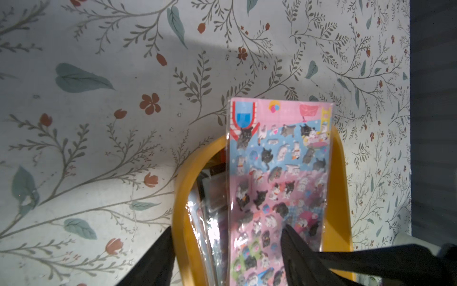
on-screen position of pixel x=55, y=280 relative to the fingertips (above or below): Below.
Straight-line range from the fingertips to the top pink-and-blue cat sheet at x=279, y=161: 5.4 centimetres.
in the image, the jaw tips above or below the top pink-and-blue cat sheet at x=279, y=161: Below.
